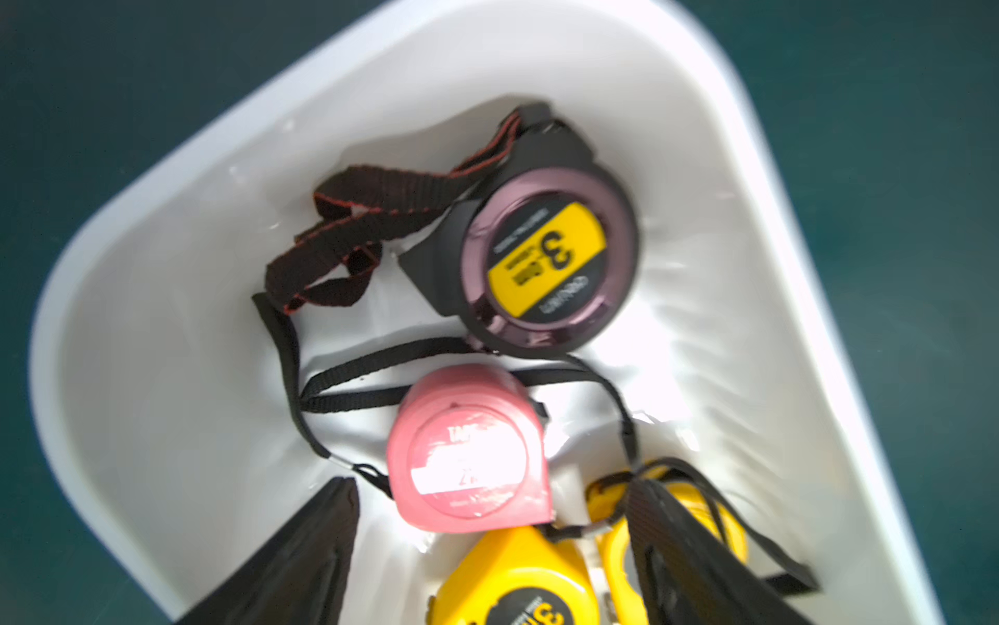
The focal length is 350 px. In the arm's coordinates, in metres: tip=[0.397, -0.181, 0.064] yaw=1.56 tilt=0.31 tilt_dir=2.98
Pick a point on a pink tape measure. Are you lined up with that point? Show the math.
Pink tape measure: at (468, 452)
Spot straight below the gripper: (491, 452)
Offset right in the picture ≈ -0.008 m
Offset up in the picture ≈ 0.000 m
Picture right, in the arm's axes = (cos(yaw), sin(yaw)) = (cos(1.56), sin(1.56)) = (0.011, 1.000)
Picture up, in the arm's axes = (-sin(yaw), cos(yaw)) = (-1.000, 0.011)
Move = offset right · picture right + offset up · picture up = -0.008 · (0.011, 1.000) + 0.000 · (-1.000, 0.011) = (0.000, -0.008) m
Goal = tip + move = (0.397, -0.181) + (0.000, -0.008) = (0.397, -0.189) m
Length of the move = √(0.000² + (-0.008)²) = 0.008 m
Lined up (within 0.02 m)? 0.008 < 0.02, so yes
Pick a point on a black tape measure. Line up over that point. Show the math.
Black tape measure: at (546, 259)
Spot straight below the gripper: (491, 452)
Offset right in the picture ≈ 0.015 m
Offset up in the picture ≈ 0.060 m
Picture right, in the arm's axes = (cos(yaw), sin(yaw)) = (cos(1.56), sin(1.56)) = (0.011, 1.000)
Picture up, in the arm's axes = (-sin(yaw), cos(yaw)) = (-1.000, 0.011)
Move = offset right · picture right + offset up · picture up = 0.015 · (0.011, 1.000) + 0.060 · (-1.000, 0.011) = (-0.060, 0.016) m
Goal = tip + move = (0.397, -0.181) + (-0.060, 0.016) = (0.337, -0.165) m
Length of the move = √((-0.060)² + 0.016²) = 0.062 m
Lined up to begin with (within 0.02 m)? 0.062 ≥ 0.02, so no
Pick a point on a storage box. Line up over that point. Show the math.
Storage box: at (109, 282)
Spot straight below the gripper: (491, 452)
Offset right in the picture ≈ -0.084 m
Offset up in the picture ≈ 0.058 m
Picture right, in the arm's axes = (cos(yaw), sin(yaw)) = (cos(1.56), sin(1.56)) = (0.011, 1.000)
Picture up, in the arm's axes = (-sin(yaw), cos(yaw)) = (-1.000, 0.011)
Move = offset right · picture right + offset up · picture up = -0.084 · (0.011, 1.000) + 0.058 · (-1.000, 0.011) = (-0.059, -0.083) m
Goal = tip + move = (0.397, -0.181) + (-0.059, -0.083) = (0.338, -0.264) m
Length of the move = √((-0.059)² + (-0.083)²) = 0.102 m
Lined up to begin with (within 0.02 m)? 0.102 ≥ 0.02, so no
